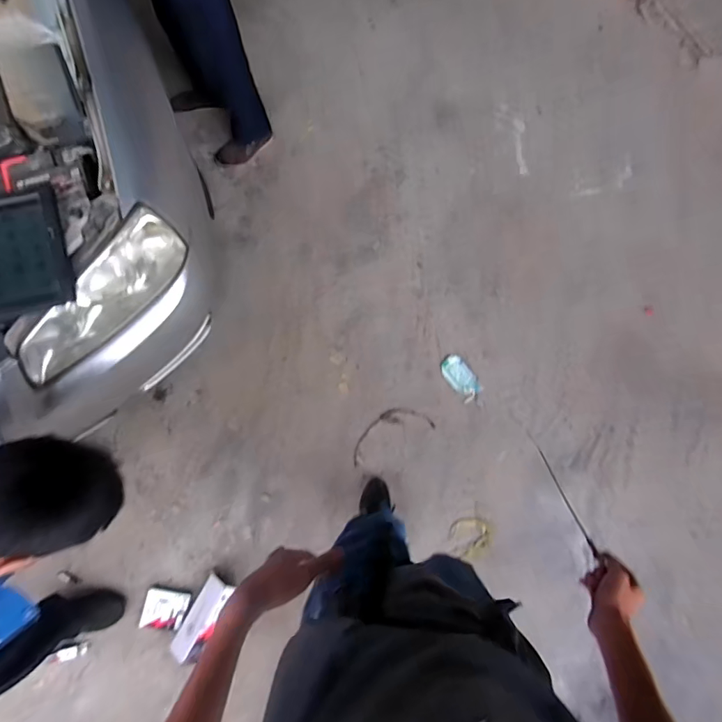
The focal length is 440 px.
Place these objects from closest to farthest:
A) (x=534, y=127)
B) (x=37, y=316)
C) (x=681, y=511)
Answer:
1. (x=37, y=316)
2. (x=681, y=511)
3. (x=534, y=127)

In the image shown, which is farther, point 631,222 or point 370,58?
point 370,58

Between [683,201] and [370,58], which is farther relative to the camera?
[370,58]

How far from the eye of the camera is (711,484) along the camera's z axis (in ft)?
5.321

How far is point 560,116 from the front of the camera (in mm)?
2057

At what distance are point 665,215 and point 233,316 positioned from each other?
171.2 cm

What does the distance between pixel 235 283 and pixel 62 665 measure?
4.272 feet

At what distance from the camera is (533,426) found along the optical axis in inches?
61.74

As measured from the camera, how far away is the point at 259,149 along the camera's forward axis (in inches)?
70.21

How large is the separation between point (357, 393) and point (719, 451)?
1.355 meters

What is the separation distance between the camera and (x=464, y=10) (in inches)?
90.32

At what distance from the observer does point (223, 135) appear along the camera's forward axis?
1915 millimetres

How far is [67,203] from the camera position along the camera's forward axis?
95.3cm

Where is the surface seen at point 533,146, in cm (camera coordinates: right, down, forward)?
(77.0, -95.7, 197.4)

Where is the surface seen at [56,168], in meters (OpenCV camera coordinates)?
(-0.689, -0.435, 0.998)

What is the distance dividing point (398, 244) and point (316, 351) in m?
0.514

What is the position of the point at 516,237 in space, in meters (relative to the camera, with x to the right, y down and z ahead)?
(0.628, -0.501, 1.789)

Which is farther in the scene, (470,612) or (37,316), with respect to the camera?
(37,316)

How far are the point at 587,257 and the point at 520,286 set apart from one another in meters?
0.450

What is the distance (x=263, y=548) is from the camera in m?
1.406

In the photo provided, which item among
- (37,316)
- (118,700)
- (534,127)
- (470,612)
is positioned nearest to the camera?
(470,612)

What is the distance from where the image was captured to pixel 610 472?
1555 millimetres

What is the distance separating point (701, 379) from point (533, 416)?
29.51 inches
